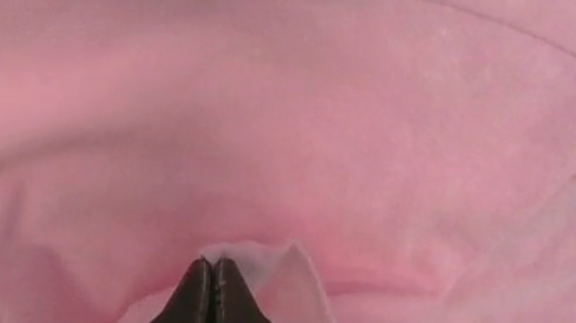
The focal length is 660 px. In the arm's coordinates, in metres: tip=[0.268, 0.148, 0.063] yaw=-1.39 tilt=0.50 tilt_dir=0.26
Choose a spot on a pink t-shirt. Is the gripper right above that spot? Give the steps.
Pink t-shirt: pixel (186, 66)
Spot straight below the gripper: (222, 199)
Gap right in the image ≈ -0.010 m
Gap up in the image ≈ 0.040 m
Image right, in the arm's axes = (cos(yaw), sin(yaw)) = (cos(-1.39), sin(-1.39)) = (0.180, -0.984)
Image up, in the arm's axes = (-sin(yaw), cos(yaw)) = (0.984, 0.180)
Move = gap right × image right + gap up × image up = -0.010 × (0.180, -0.984) + 0.040 × (0.984, 0.180) = (0.038, 0.017) m
Goal = tip + move = (0.268, 0.148) + (0.038, 0.017) = (0.306, 0.165) m
Length of the move = √(0.038² + 0.017²) = 0.042 m
Lined up (within 0.02 m)? 0.042 ≥ 0.02, so no
